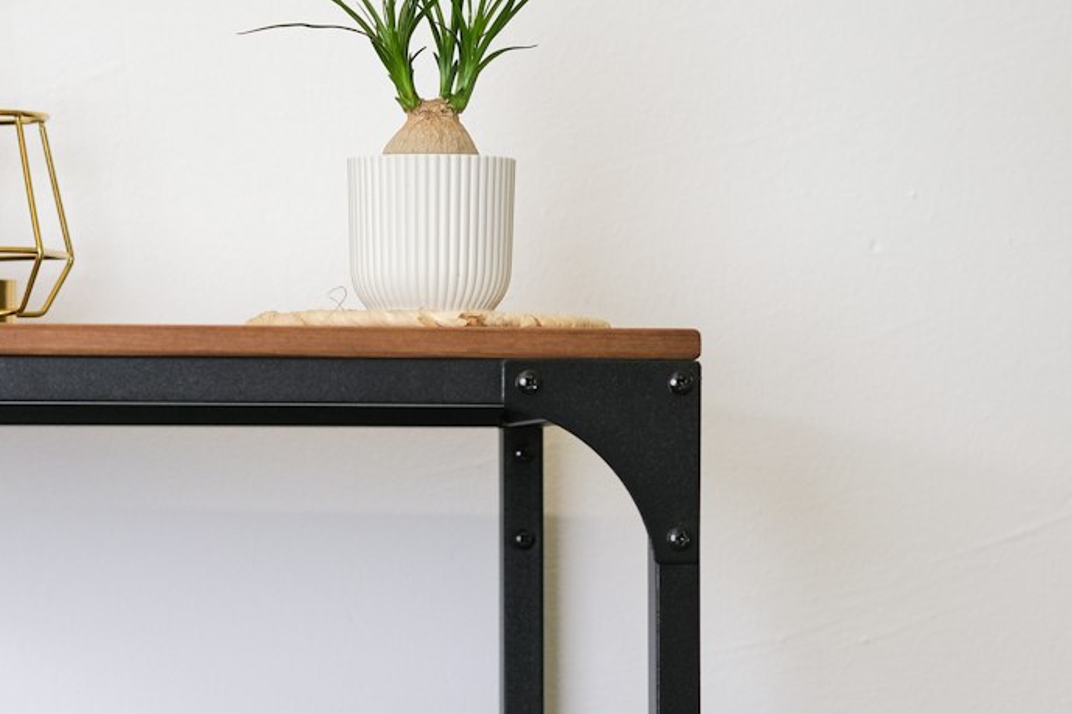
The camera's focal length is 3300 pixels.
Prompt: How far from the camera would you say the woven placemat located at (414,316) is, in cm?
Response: Approx. 134.2 centimetres.

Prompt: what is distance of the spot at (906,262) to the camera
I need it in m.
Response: Approx. 1.556 metres.

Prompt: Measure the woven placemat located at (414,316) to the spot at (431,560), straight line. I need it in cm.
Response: Approx. 20.4 centimetres.

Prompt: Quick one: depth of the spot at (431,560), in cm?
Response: Approx. 152.1 centimetres.

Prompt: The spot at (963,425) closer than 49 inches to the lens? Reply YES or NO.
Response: NO.

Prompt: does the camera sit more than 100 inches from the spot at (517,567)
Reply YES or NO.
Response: NO.

